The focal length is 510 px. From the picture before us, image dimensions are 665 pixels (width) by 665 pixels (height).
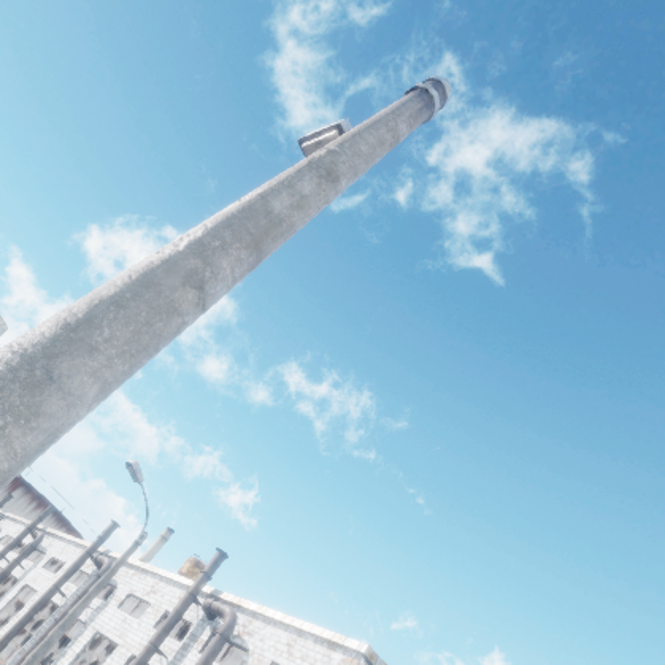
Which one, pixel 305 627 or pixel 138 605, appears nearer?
pixel 305 627

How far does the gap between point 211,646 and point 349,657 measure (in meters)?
6.44

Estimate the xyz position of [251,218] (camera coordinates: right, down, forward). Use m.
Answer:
(-0.41, -0.55, 2.47)

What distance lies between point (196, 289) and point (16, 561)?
48.1 meters

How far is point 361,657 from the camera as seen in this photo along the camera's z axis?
1944cm

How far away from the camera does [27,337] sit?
5.61 ft

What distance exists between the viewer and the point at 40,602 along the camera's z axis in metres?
31.5

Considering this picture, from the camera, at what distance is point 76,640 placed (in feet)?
92.7

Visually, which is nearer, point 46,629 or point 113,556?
point 46,629

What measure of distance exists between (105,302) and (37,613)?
137 ft

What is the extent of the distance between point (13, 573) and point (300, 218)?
163 feet

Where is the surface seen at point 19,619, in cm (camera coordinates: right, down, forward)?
(-2027, 1850, 3065)

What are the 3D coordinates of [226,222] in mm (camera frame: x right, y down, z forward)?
(-512, -513, 2379)

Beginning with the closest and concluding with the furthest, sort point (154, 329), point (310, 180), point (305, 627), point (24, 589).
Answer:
point (154, 329) → point (310, 180) → point (305, 627) → point (24, 589)

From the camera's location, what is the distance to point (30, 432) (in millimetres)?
1578

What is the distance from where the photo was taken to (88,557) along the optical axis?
34.1 m

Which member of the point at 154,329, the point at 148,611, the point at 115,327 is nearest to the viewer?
the point at 115,327

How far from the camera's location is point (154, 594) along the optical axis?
28.6 m

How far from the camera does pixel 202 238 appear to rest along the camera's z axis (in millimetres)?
2259

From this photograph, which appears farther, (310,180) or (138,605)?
(138,605)

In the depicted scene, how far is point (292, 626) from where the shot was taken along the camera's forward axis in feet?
71.7

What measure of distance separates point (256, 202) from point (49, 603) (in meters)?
43.1

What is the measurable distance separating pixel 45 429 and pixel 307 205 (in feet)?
5.71
